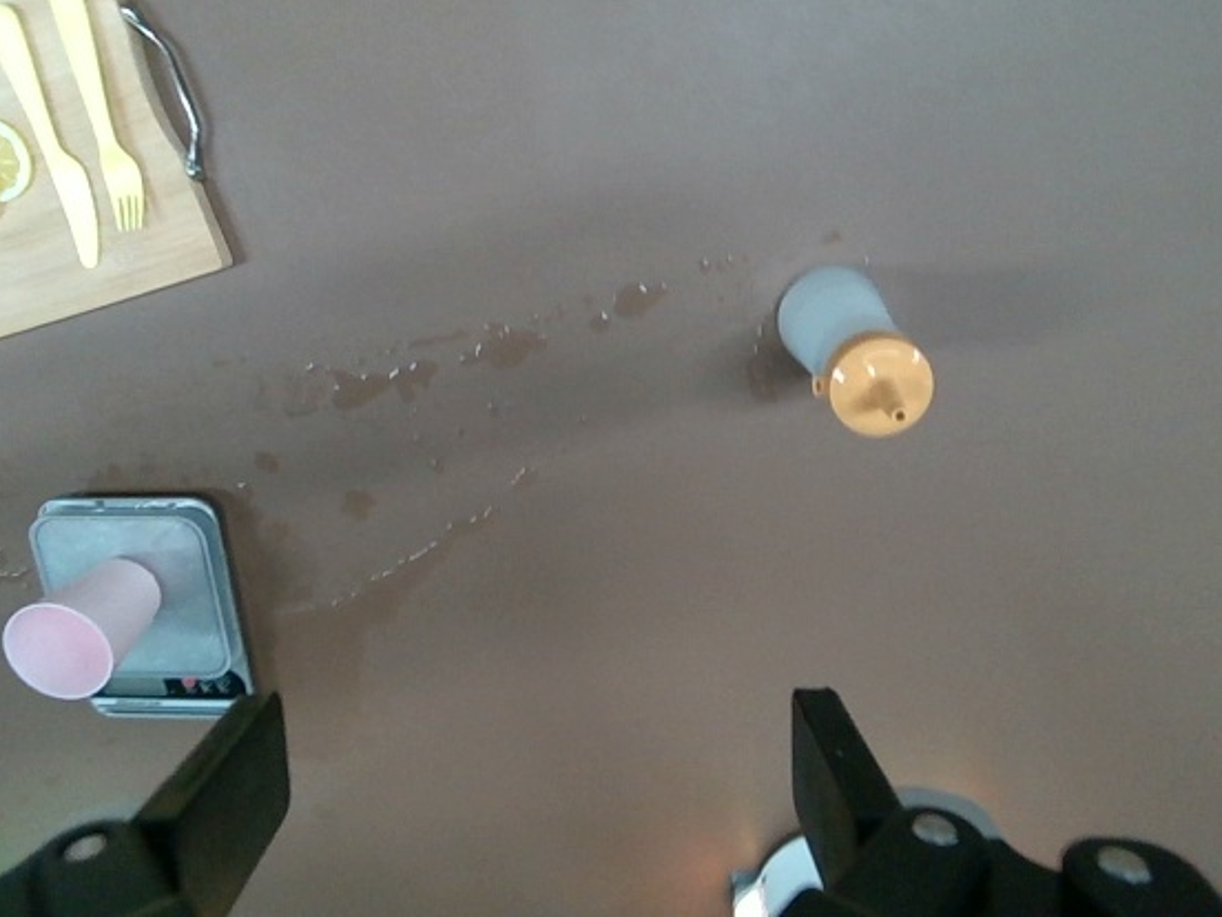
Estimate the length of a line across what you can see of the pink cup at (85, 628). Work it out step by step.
Actual size: about 6.8 cm
Opposite edges: (62, 587), (111, 671)
Apparent size = sqrt((111 - 62)^2 + (671 - 587)^2) = 97 px
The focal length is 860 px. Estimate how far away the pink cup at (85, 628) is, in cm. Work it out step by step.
Distance = focal length * actual size / apparent size = 860 * 6.8 / 97 = 60.3 cm
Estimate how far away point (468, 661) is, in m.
0.71
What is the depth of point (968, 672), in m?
0.67
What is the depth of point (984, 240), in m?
0.57
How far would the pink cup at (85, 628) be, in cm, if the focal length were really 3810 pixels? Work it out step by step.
Distance = focal length * actual size / apparent size = 3810 * 6.8 / 97 = 267.1 cm
